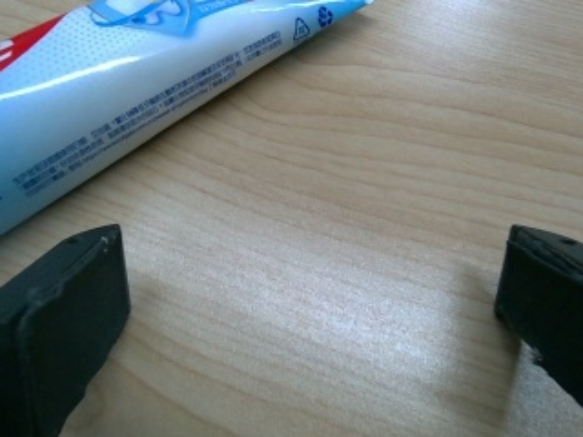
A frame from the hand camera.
[request] How far away from the viewer does point (55, 252) sit? Roughly is fine.
[reply] 72 millimeters
[request] How far away from the viewer does the tube at (75, 101) sit? Roughly is fine.
[reply] 93 millimeters
[request] How far away from the viewer does point (465, 24) sit? Roughly is fine.
[reply] 149 millimeters
[request] How far away from the viewer does point (50, 26) sit? Roughly is fine.
[reply] 99 millimeters
[request] How far away from the viewer does point (15, 141) sit? Roughly is fine.
[reply] 87 millimeters
[request] How far away from the viewer does point (20, 79) sit? Roughly is fine.
[reply] 89 millimeters
[request] Any idea how far the tube at (75, 101) is from point (170, 33)? Roughly is fine.
[reply] 31 millimeters
[request] From this vantage point, how far off is point (62, 235)? Roughly is fine.
[reply] 106 millimeters
